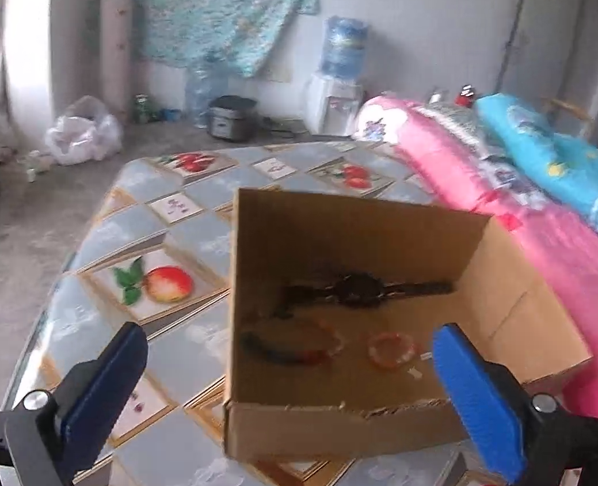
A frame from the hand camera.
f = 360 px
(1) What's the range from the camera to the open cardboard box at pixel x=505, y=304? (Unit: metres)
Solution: About 0.345 m.
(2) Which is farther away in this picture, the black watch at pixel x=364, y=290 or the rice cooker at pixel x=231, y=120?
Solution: The rice cooker.
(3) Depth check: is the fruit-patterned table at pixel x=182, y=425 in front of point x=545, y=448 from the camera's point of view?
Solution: No.
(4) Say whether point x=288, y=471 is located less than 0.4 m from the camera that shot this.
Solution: Yes.
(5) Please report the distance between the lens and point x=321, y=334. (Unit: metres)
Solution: About 0.347 m.
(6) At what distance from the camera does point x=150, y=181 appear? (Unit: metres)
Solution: About 0.519 m.
